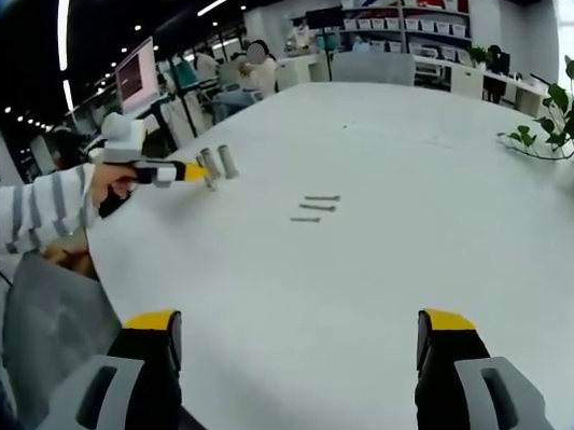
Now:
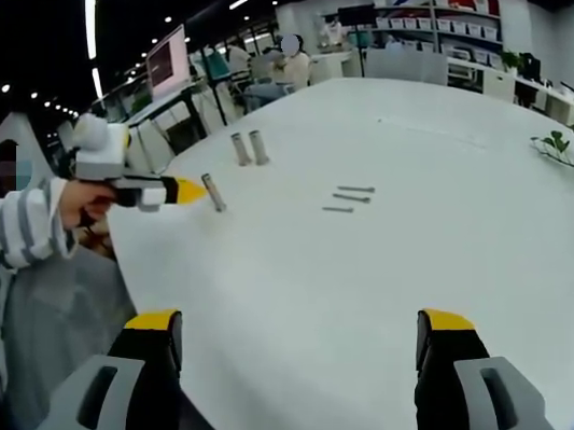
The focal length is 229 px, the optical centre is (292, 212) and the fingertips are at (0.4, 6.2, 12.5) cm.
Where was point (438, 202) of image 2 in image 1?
[405, 205]
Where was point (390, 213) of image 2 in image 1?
[358, 220]
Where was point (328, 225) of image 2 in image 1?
[297, 236]
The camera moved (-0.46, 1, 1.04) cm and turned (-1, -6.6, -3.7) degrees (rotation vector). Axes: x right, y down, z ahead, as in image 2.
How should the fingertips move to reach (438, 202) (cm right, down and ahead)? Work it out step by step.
Same point in image 1: (405, 205)
Lens distortion: too large to triangulate
Depth ≈ 25.4 cm
Right of the camera ≈ 19.1 cm
Down from the camera ≈ -1.4 cm
Offset = (right, down, depth) − fingertips = (19.1, -1.4, 25.4) − (0.4, 6.2, 12.5) = (18.7, -7.6, 12.9) cm
Between the fingers? no
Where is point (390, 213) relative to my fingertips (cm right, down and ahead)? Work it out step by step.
Same point in image 1: (358, 220)
Lens distortion: small
With the camera's turn undone = (358, 220) rotated by (1, 6.6, 3.7) degrees = (387, 222)
Shift in y = 222 − 213 = 9 px, too small to triangulate
Depth ≈ 25.9 cm
Right of the camera ≈ 11.8 cm
Down from the camera ≈ 0.1 cm
Offset = (right, down, depth) − fingertips = (11.8, 0.1, 25.9) − (0.4, 6.2, 12.5) = (11.4, -6.1, 13.4) cm
Between the fingers? no
